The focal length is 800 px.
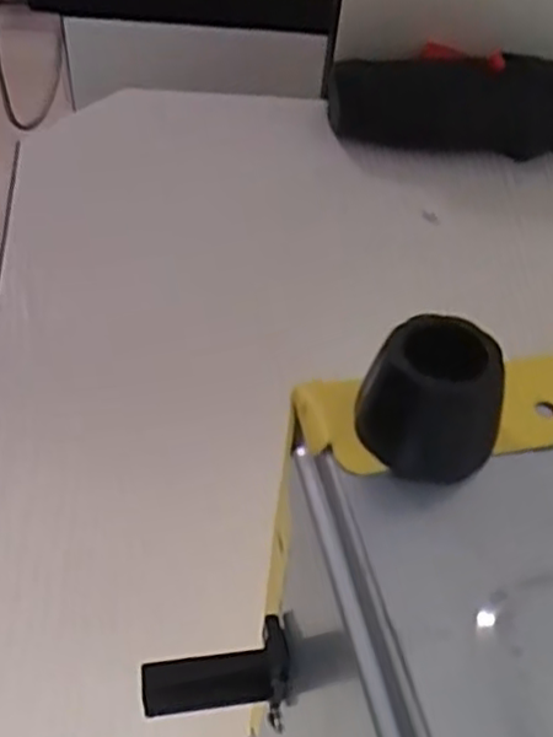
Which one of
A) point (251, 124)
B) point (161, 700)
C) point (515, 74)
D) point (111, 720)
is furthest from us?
point (251, 124)

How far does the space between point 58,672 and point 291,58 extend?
47.1 centimetres

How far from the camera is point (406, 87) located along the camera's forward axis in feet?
1.45

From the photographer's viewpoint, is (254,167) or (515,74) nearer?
(515,74)

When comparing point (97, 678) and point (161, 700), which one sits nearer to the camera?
point (161, 700)

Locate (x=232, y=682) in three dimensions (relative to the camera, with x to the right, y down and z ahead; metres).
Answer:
(-0.008, 0.057, 0.139)

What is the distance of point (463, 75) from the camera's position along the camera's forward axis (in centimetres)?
43.7

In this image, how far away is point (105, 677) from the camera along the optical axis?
9.52 inches

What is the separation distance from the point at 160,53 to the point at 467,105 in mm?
257

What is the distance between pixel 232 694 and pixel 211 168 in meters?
0.41

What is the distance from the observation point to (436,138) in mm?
449

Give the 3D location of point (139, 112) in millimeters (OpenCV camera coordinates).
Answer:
(-73, -135, 470)

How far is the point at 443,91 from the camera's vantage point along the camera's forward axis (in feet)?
1.44

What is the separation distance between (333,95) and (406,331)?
387 mm

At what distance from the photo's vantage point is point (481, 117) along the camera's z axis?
439 millimetres

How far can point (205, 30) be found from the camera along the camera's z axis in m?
0.56

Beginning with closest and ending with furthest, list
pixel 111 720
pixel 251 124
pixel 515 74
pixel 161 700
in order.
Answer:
pixel 161 700 < pixel 111 720 < pixel 515 74 < pixel 251 124

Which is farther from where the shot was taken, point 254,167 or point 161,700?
point 254,167

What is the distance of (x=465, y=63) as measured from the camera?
17.20 inches

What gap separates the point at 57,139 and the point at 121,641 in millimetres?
296

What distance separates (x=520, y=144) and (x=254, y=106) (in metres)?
0.14

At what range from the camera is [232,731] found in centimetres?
22.5

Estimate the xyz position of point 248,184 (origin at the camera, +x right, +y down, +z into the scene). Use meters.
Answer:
(-0.016, -0.113, 0.537)
